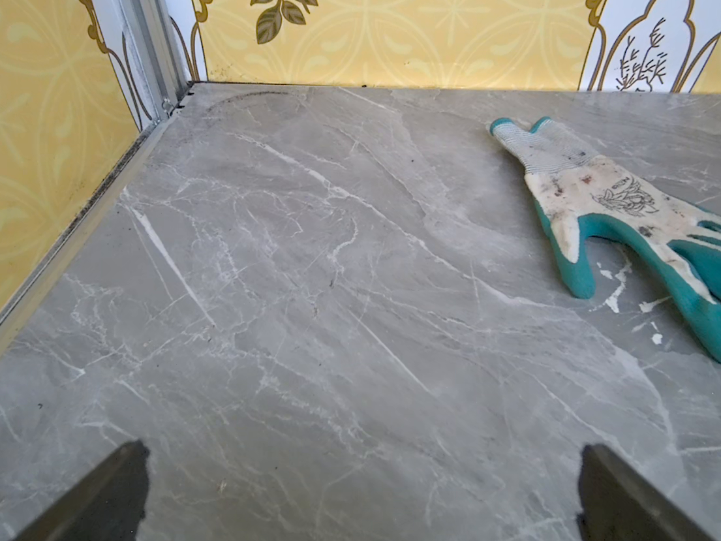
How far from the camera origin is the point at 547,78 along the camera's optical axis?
46.7cm

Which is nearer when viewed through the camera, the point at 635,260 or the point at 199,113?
the point at 635,260

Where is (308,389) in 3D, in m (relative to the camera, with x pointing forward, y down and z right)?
(0.231, 0.055, -0.027)

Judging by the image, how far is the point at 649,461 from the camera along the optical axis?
0.679 feet

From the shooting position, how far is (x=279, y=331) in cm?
25.3

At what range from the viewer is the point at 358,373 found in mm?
236

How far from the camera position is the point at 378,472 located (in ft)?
0.67

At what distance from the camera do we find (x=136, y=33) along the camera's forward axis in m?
0.43

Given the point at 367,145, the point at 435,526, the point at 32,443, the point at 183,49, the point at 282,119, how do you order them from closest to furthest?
the point at 435,526 → the point at 32,443 → the point at 367,145 → the point at 282,119 → the point at 183,49

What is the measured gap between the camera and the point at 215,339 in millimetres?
250

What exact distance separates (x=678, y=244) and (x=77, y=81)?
47.3 cm

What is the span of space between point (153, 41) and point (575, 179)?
433 millimetres

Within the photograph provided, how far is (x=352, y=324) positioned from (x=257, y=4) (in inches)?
14.20

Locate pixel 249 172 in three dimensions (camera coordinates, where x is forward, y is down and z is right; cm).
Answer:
(35.3, -7.7, -9.2)

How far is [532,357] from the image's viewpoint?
0.24 m

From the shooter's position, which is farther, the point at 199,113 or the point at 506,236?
the point at 199,113

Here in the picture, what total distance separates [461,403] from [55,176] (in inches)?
13.93

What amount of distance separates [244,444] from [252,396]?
0.073 ft

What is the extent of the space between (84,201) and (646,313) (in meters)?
0.44

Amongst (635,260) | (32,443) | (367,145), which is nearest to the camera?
(32,443)

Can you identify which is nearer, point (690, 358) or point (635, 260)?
point (690, 358)

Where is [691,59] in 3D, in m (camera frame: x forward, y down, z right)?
(0.448, -0.211, 0.350)

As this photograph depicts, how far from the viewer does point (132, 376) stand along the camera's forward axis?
0.24 meters
